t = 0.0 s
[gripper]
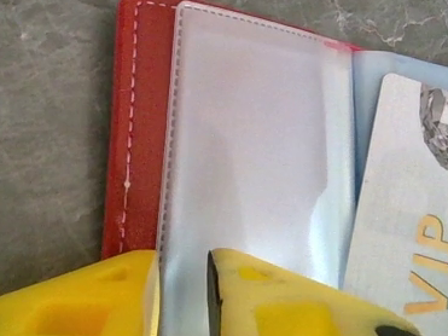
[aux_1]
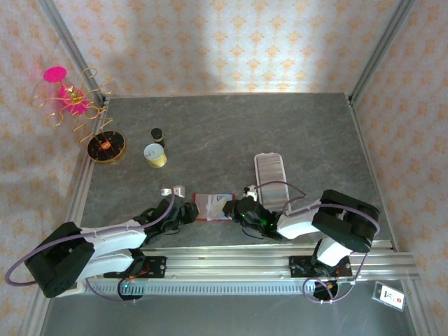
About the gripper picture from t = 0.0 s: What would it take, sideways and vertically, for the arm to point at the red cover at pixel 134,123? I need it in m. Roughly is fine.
0.01 m to the left, 0.03 m up
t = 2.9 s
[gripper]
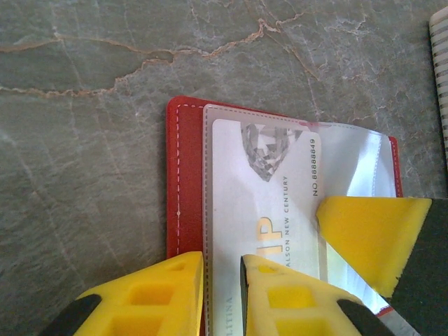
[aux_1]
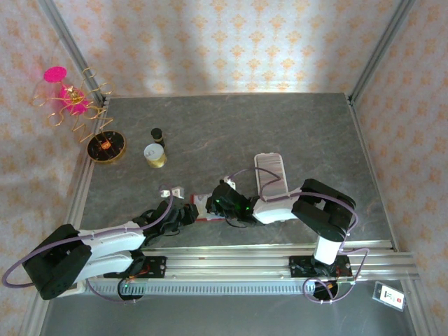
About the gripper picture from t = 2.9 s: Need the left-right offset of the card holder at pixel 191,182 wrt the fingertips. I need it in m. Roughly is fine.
0.01 m to the left
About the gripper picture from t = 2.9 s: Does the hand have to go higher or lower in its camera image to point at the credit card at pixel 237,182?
up
